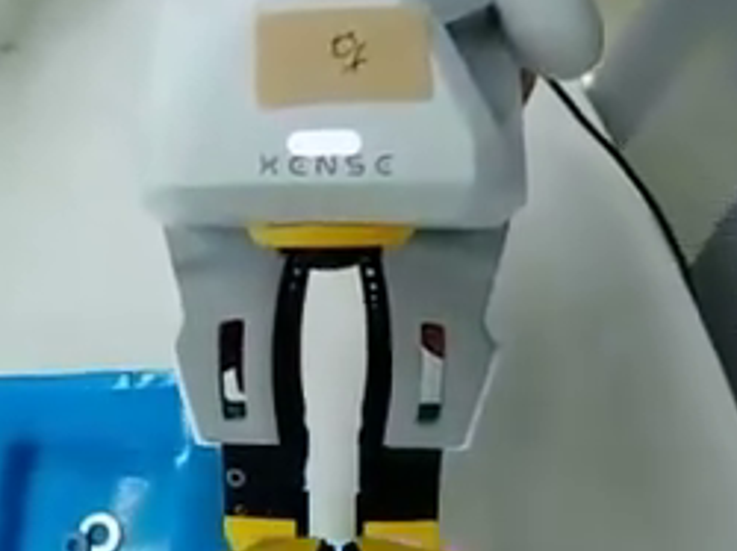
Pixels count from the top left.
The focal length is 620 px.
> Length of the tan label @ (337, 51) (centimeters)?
2.5 cm
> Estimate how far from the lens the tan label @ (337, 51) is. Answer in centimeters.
8.9 cm
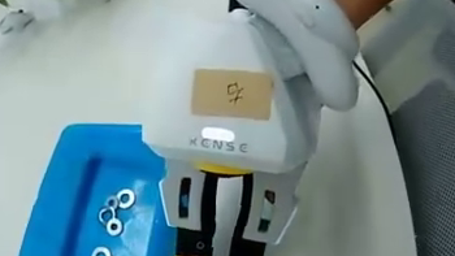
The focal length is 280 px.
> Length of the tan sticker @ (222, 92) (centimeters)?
2.5 cm
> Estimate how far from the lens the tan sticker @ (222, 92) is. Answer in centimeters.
8.4 cm
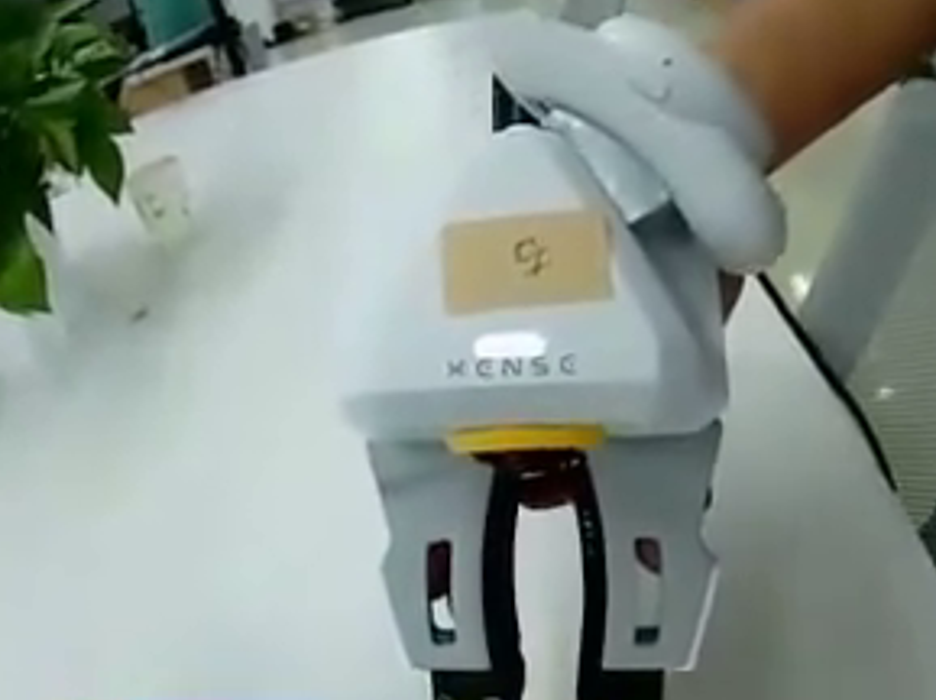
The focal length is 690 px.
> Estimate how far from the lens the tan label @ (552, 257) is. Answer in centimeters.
10.0 cm
